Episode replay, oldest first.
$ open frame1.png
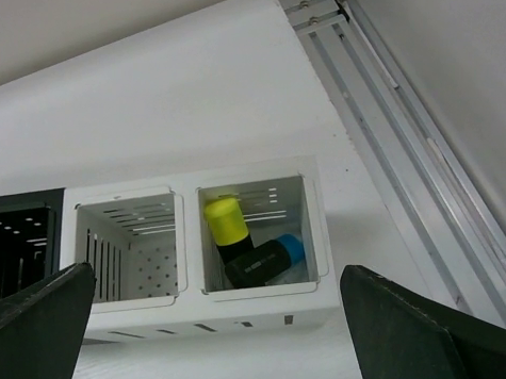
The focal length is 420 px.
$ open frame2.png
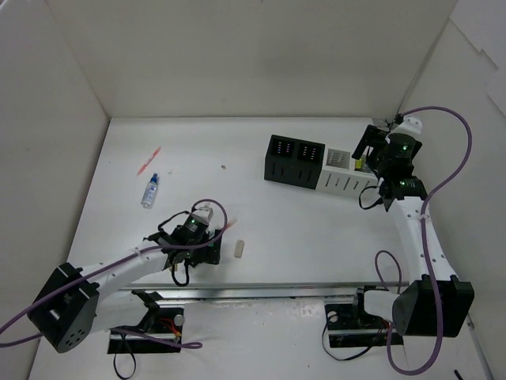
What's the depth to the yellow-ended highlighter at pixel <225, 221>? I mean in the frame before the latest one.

30.6 cm

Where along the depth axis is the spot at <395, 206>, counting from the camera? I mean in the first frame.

42.9 cm

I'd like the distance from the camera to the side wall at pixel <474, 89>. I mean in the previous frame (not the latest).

41.3 cm

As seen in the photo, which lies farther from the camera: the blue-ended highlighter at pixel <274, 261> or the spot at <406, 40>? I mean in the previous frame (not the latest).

the spot at <406, 40>

